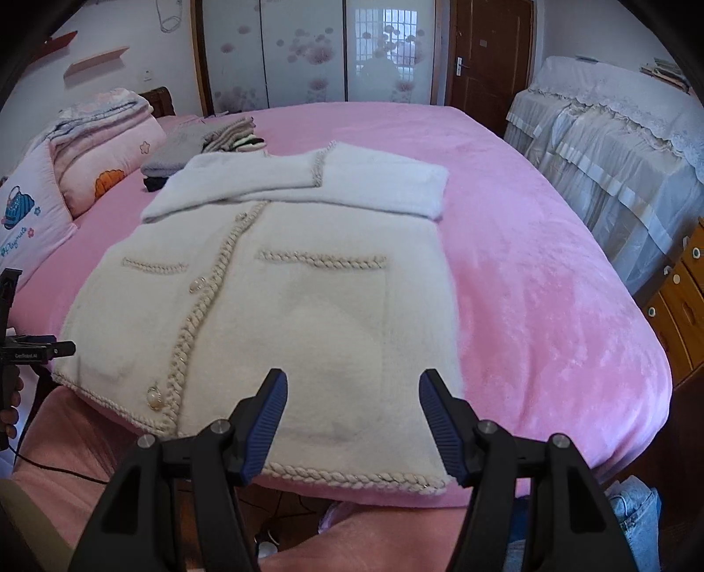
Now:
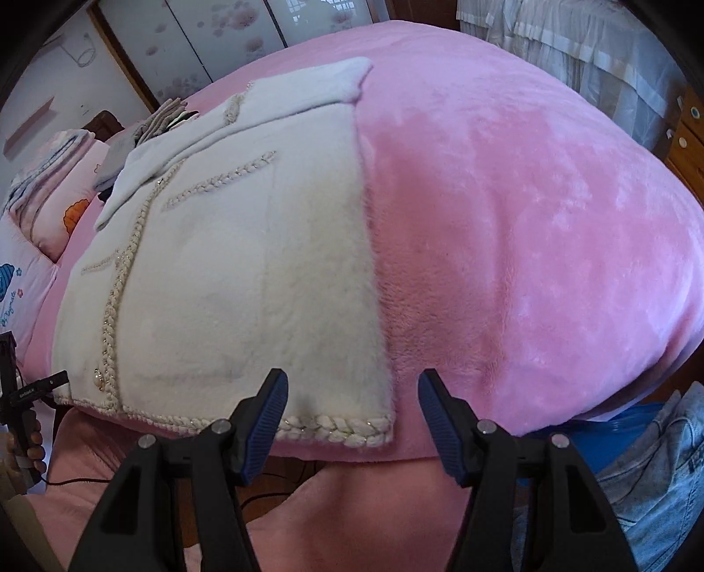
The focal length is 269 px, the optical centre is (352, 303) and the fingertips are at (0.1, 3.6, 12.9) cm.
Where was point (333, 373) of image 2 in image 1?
[422, 448]
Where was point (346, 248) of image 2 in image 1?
[446, 372]
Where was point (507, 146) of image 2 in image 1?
[546, 311]
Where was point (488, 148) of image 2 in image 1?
[534, 311]
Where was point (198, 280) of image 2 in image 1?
[315, 353]
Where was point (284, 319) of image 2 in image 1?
[398, 408]
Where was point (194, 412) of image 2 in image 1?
[289, 460]
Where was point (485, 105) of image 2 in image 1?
[536, 265]
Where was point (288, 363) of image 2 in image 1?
[394, 438]
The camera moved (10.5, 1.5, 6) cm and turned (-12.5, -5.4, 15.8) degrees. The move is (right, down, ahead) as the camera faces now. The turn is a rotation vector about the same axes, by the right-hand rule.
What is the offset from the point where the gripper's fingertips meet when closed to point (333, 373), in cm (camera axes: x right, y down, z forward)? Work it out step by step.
Match in image 1: (422, 448)
Lens distortion: too large to triangulate
Depth by eye ≈ 12.7 cm
Right of the camera = (x - centre x) · depth / focal length = (333 - 352) · 12.7 / 269 = -0.9 cm
Down from the camera = (y - centre y) · depth / focal length = (373 - 303) · 12.7 / 269 = 3.3 cm
Offset = (right, down, depth) - fingertips = (-0.9, 3.3, 12.7) - (0.1, 3.6, 12.9) = (-1.0, -0.3, -0.2) cm
Would the fingertips close on that exact spot? yes
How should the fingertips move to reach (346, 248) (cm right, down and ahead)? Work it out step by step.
Match in image 1: (446, 372)
Lens distortion: small
Without the rotation = (446, 372) rotated by (12.5, 5.4, -15.8) degrees = (481, 282)
Shift in x = 481 - 346 = 135 px
Pixels from centre = 481 - 352 = 129 px
Depth = (focal length · move right - pixels from centre · move ahead) / shift = (269 · 10.5 - 129 · 6) / 135 = (2824.5 - 774) / 135 = 2050.5 / 135 = 15.2 cm
Right of the camera = (x - centre x) · depth / focal length = (346 - 352) · 15.2 / 269 = -0.3 cm
Down from the camera = (y - centre y) · depth / focal length = (248 - 303) · 15.2 / 269 = -3.1 cm
Offset = (right, down, depth) - fingertips = (-0.3, -3.1, 15.2) - (0.1, 3.6, 12.9) = (-0.4, -6.7, 2.3) cm
Would the fingertips close on that exact spot? no
